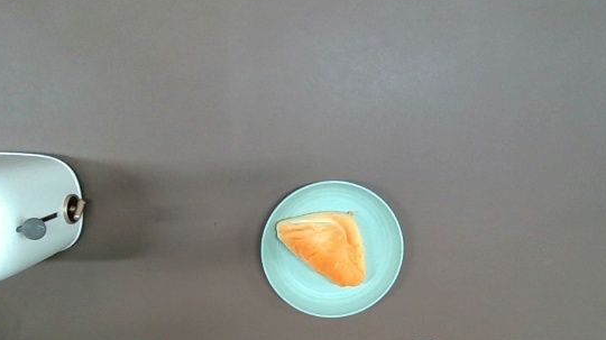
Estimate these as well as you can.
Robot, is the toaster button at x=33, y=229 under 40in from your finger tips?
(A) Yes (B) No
A
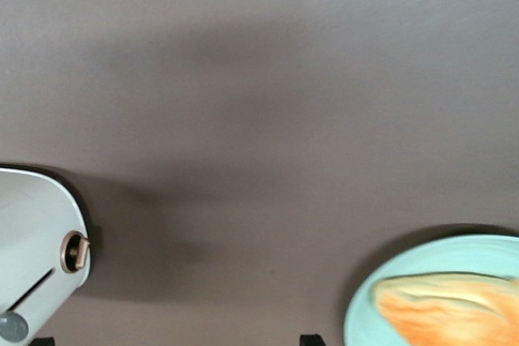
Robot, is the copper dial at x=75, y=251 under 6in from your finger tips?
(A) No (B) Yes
A
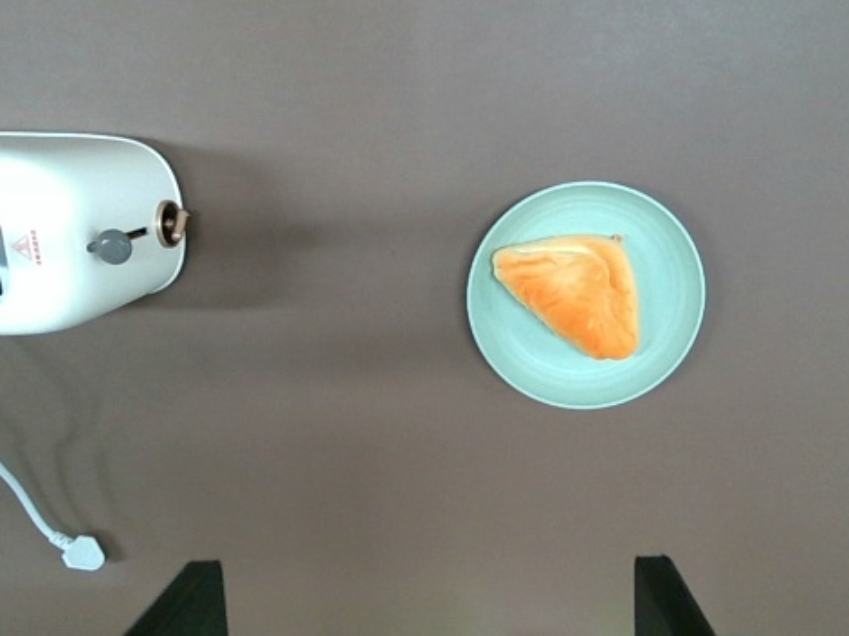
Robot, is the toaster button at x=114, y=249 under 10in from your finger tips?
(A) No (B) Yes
A
